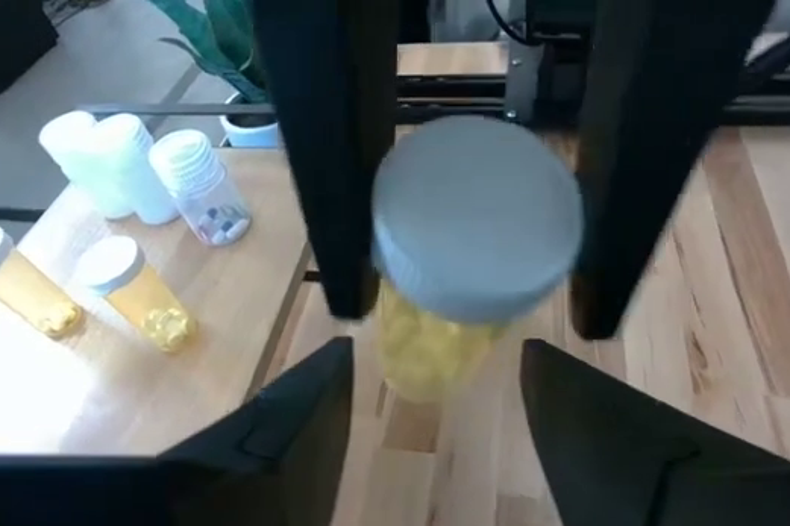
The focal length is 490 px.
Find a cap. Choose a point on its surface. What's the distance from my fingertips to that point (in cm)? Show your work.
Where the fingertips would meet: pixel (447, 362), depth ≈ 11.0 cm
Cap: pixel (111, 264), depth ≈ 21.7 cm
Forward = object depth - fingertip depth = 21.7 - 11.0 = 10.7 cm
Right of the fingertips ≈ -13.9 cm
Down from the fingertips ≈ -2.5 cm
Distance = √(forward² + right² + down²) = √(10.7² + (-13.9)² + (-2.5)²) = 17.7 cm
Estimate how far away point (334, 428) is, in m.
0.084
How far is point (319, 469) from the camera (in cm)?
7.5
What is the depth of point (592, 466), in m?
0.075
